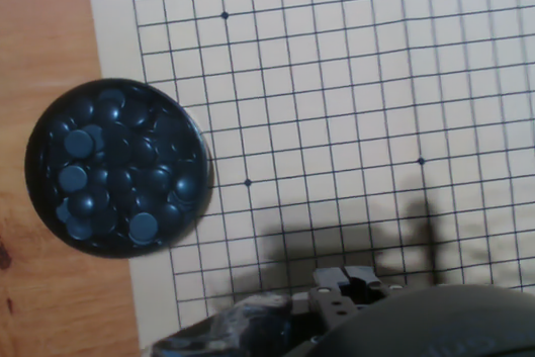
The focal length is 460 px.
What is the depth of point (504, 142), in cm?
37.3
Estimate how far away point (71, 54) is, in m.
0.37
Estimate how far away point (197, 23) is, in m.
0.37
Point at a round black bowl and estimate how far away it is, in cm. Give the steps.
Location: (117, 161)
Edge pixels: (25, 168), (207, 168)
Apparent size = 207 - 25 = 182 px
Real size ≈ 13.0 cm
Distance = focal length · real size / apparent size = 460 · 13.0 / 182 = 32.9 cm
